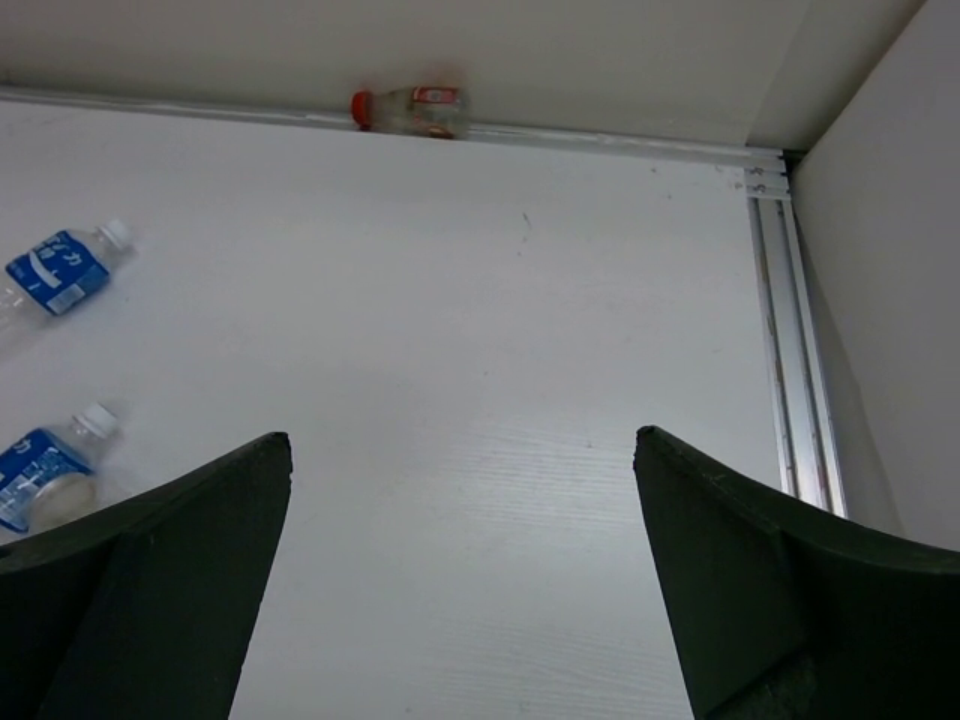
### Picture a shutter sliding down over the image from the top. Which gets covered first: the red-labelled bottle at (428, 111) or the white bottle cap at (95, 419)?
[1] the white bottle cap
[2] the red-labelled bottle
[2] the red-labelled bottle

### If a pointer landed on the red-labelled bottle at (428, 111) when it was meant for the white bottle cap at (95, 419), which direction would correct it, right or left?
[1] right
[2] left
[2] left

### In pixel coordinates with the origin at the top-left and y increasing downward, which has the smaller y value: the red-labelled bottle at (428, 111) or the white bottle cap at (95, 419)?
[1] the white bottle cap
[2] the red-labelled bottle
[2] the red-labelled bottle

